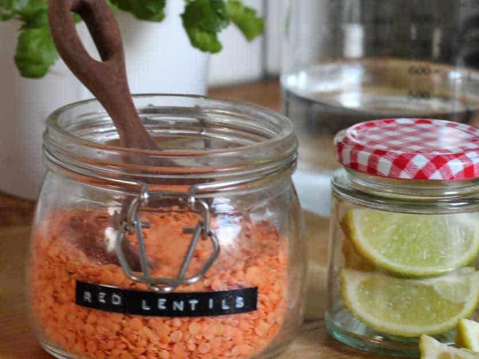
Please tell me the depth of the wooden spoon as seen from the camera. The camera sees the wooden spoon at a depth of 83 cm.
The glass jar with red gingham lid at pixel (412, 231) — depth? From the lens, the glass jar with red gingham lid at pixel (412, 231) is about 85 cm away.
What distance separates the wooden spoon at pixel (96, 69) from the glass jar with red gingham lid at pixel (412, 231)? In the real scene, the wooden spoon at pixel (96, 69) and the glass jar with red gingham lid at pixel (412, 231) are separated by 14 cm, point to point.
